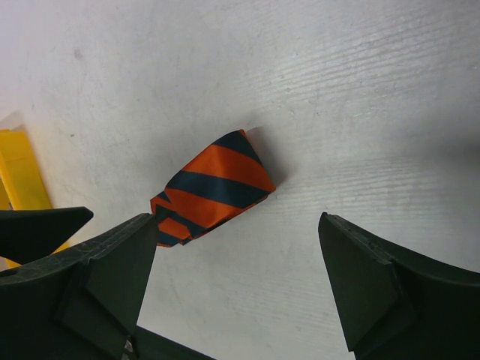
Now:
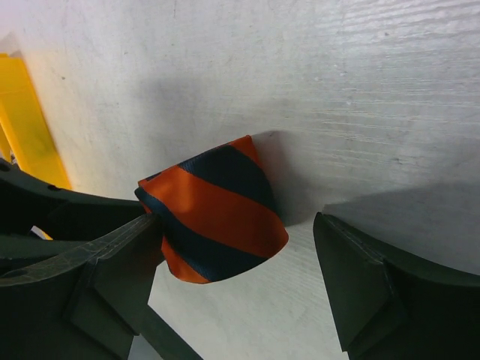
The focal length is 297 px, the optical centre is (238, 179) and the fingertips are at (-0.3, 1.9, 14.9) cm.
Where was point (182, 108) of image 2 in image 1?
[185, 125]
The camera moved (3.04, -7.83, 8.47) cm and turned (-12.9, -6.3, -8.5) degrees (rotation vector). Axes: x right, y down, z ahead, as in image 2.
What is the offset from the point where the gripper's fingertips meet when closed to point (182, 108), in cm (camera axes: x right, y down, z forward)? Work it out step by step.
Same point in image 1: (185, 125)
Lens distortion: small
Without the rotation = (185, 125) rotated by (12.9, 6.3, 8.5) degrees = (230, 48)
Shift in y = 48 - 108 = -60 px
Pixels from centre = 48 - 179 = -131 px
Depth = (focal length · move down - pixels from centre · move ahead) / shift = (297 · (-7.83) - (-131) · 8.47) / (-60) = (-2325.51 - (-1109.57)) / (-60) = -1215.94 / (-60) = 20.3 cm
Right of the camera = (x - centre x) · depth / focal length = (182 - 238) · 20.3 / 297 = -3.8 cm
Down from the camera = (y - centre y) · depth / focal length = (108 - 179) · 20.3 / 297 = -4.9 cm
Offset = (right, down, depth) - fingertips = (-3.8, -4.9, 20.3) - (-0.3, 1.9, 14.9) = (-3.5, -6.8, 5.4) cm
Between the fingers? no
